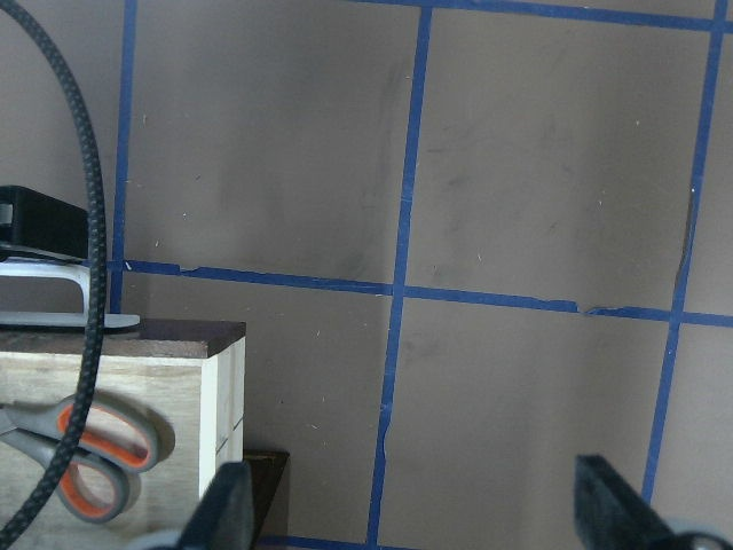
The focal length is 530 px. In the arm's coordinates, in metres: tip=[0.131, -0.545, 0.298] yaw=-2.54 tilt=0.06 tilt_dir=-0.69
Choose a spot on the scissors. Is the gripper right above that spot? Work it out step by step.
Scissors: at (120, 444)
Where the gripper would land: (391, 327)
Offset right in the image: about -0.164 m
Offset up in the image: about -0.045 m
Image right, in the arm's axes = (cos(yaw), sin(yaw)) = (cos(-2.54), sin(-2.54)) = (-0.824, -0.566)
Image up, in the arm's axes = (-sin(yaw), cos(yaw)) = (0.566, -0.824)
Move = offset right * image right + offset up * image up = -0.164 * (-0.824, -0.566) + (-0.045) * (0.566, -0.824) = (0.110, 0.130) m
New position = tip + move = (0.131, -0.545) + (0.110, 0.130) = (0.241, -0.415) m
Distance to move = sqrt(0.110^2 + 0.130^2) = 0.170 m
Lined up (within 0.02 m)? 0.170 >= 0.02, so no
